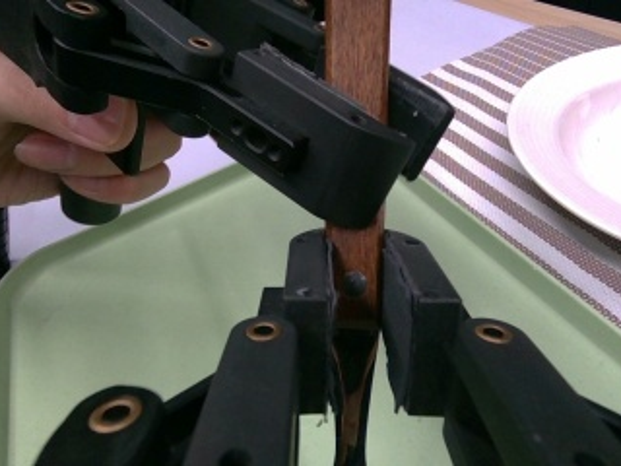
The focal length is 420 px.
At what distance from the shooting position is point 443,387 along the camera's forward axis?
0.238ft

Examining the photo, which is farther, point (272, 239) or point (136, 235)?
point (136, 235)

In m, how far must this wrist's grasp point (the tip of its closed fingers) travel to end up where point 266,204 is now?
0.18

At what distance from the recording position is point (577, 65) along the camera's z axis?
28.9 cm

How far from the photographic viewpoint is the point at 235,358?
59 mm

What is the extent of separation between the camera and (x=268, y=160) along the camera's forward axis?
8.9 cm

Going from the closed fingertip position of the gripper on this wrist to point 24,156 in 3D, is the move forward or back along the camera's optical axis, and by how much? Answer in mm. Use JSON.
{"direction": "forward", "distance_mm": 41}

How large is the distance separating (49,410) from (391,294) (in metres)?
0.21

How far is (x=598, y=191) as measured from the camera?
0.23 metres

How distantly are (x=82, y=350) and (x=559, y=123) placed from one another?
314mm

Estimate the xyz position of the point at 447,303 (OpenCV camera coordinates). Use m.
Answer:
(0.022, 0.012, 0.069)

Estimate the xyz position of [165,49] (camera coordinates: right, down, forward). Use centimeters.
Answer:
(-2.9, -3.7, 8.5)

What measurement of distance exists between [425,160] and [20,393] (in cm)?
23.6

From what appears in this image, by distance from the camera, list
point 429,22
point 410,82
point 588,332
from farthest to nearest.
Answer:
point 429,22
point 588,332
point 410,82

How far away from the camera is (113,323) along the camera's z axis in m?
0.24

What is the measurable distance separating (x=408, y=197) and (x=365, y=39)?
196 millimetres

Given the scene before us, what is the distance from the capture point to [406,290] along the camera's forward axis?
0.242 feet

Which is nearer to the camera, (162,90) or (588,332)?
(162,90)

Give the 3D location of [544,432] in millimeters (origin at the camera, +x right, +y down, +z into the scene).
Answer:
(26, 22, 46)

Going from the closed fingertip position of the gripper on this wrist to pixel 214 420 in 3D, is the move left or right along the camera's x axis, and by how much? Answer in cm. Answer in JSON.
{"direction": "left", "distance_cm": 2.0}

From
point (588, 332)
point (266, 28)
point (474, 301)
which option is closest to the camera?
point (266, 28)

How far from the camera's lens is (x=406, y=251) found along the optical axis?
3.37 inches

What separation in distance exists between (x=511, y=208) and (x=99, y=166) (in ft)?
0.73

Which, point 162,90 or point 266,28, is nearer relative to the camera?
point 162,90

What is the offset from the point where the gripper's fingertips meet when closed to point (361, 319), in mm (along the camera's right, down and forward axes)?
(2, 12, -23)

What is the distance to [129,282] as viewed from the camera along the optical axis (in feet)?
0.86

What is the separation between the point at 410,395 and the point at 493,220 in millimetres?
200
